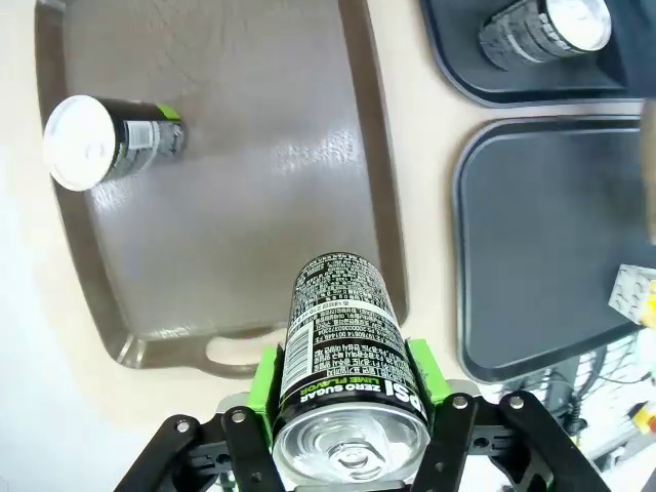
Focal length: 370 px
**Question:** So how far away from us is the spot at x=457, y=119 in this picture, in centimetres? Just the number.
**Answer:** 28.3

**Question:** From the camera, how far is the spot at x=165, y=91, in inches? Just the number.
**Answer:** 10.4

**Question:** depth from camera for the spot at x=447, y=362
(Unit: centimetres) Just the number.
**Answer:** 35.4

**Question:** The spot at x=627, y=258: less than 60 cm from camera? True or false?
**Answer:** true

